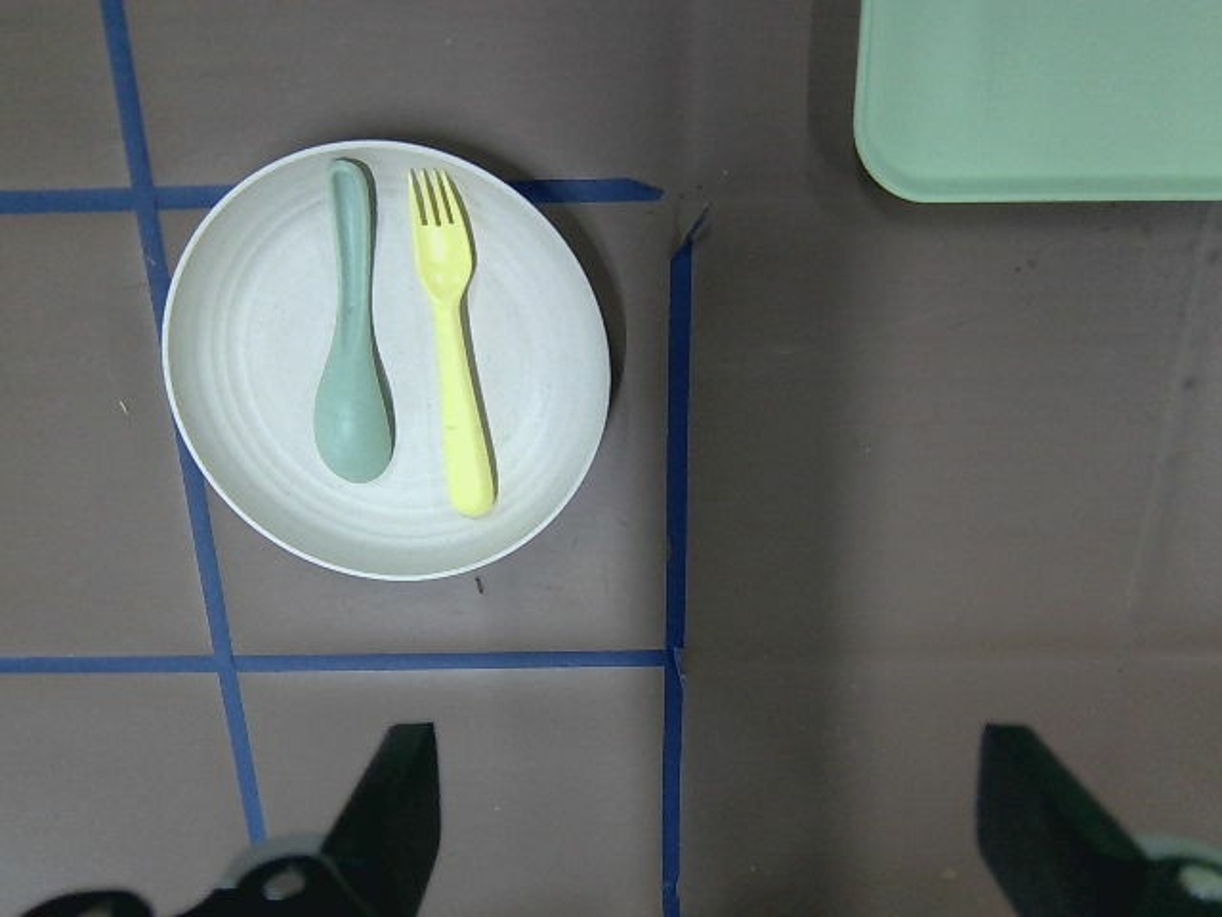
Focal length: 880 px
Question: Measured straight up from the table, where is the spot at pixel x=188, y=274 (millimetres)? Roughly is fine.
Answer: It's 21 mm up.

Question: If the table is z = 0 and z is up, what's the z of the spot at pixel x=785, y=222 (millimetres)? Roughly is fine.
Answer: Its height is 0 mm.

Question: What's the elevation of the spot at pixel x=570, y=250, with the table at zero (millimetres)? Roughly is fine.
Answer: It's 16 mm up.

